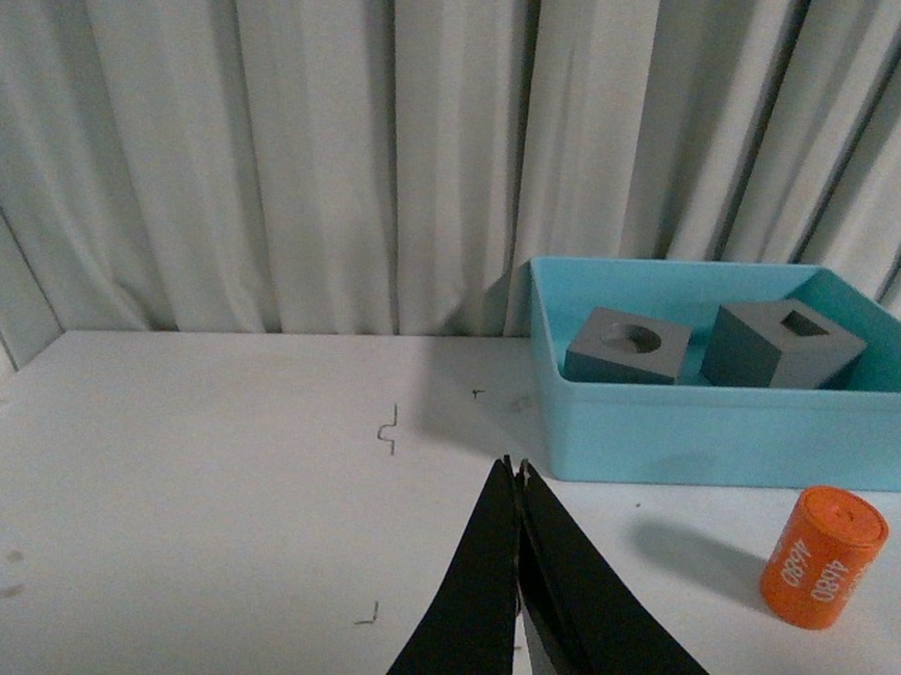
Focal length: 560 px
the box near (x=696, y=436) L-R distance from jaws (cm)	18.0 to the right
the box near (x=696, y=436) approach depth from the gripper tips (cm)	25.8
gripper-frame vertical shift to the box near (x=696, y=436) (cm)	20.5 down
